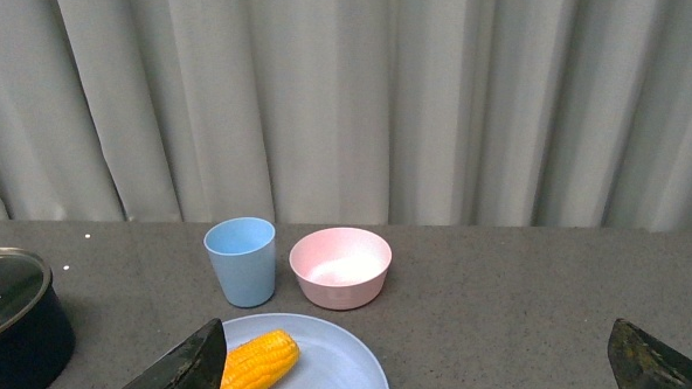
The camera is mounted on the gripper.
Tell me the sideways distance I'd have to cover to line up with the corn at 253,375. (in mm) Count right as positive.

-109

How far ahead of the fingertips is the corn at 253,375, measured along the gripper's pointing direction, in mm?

203

